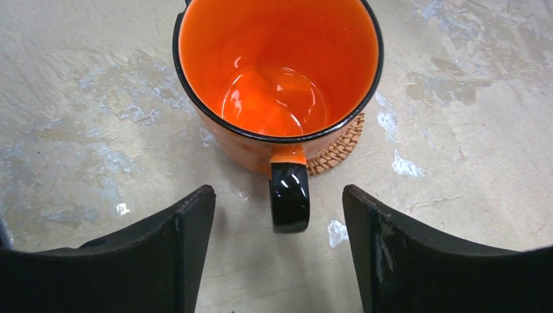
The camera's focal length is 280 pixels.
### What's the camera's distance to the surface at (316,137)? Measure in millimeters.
~111mm

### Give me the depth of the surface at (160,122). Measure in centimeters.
~19.9cm

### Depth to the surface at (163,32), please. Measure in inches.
~8.5in

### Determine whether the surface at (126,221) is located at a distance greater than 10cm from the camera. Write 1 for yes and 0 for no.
1

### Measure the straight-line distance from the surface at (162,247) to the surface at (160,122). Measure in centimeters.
~13.4cm

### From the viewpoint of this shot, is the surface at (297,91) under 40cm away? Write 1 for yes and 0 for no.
1

